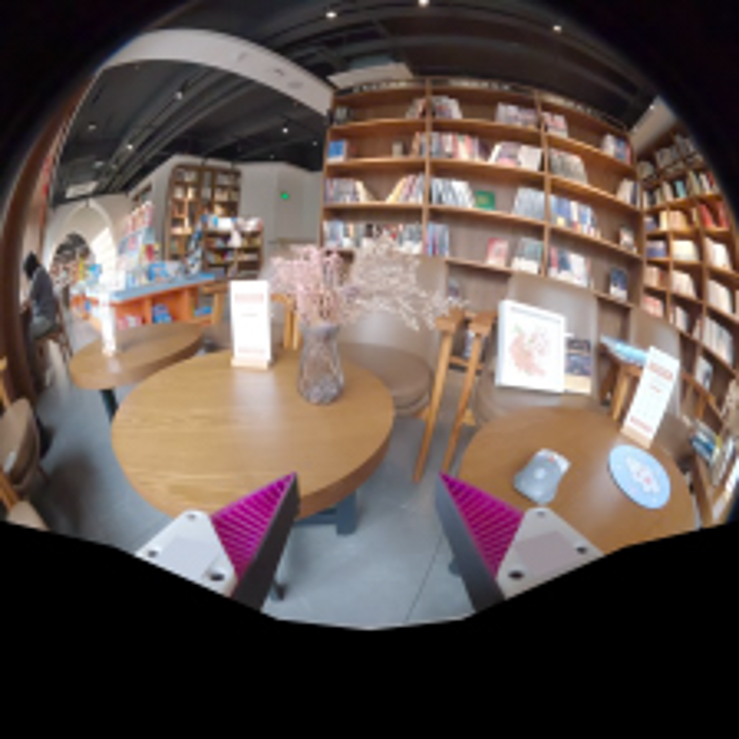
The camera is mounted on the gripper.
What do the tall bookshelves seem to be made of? Brown wood
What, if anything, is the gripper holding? The gripper is open and holding nothing.
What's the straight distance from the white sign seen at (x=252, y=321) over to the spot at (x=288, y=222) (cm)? 575
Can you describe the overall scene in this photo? This looks like a bookshop or library café with round tables and chairs in front of tall shelves full of books. The nearby tables hold small upright cards, a vase of dried flowers and a computer mouse. A person in dark clothing is sitting at the far left.
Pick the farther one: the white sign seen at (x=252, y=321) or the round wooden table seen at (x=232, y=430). white sign
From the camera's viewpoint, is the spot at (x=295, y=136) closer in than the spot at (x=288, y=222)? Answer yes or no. yes
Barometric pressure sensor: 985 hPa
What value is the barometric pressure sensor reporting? 985 hPa
